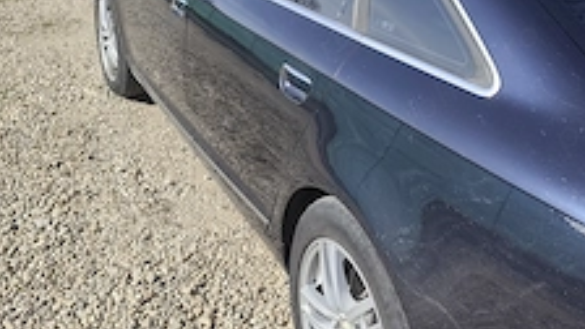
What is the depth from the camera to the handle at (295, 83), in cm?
171.3
